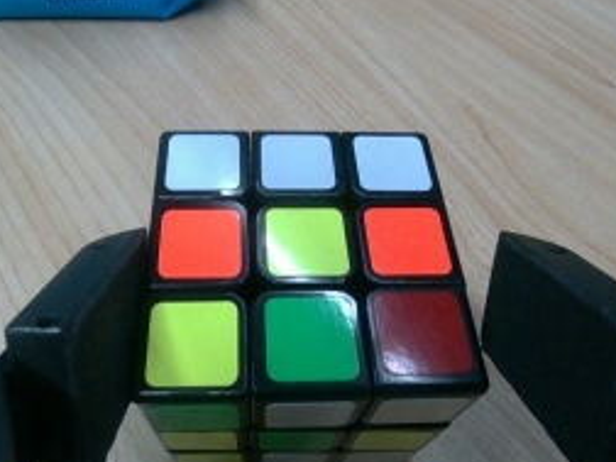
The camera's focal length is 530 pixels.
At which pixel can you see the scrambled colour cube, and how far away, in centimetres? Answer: (304,275), 8.5 cm
